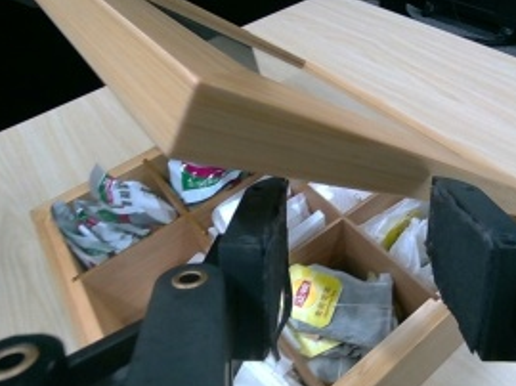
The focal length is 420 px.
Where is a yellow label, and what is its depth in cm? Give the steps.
Position in the image: (316, 285)
Opposite edges: (302, 320), (318, 271)
Size in pixels = sqrt((318 - 302)^2 + (320 - 271)^2) = 52 px
Physical size ≈ 2.7 cm
Depth = focal length * physical size / size in pixels = 420 * 2.7 / 52 = 21.8 cm
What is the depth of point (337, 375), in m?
0.214
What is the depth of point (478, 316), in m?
0.074
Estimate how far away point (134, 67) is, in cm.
7.2
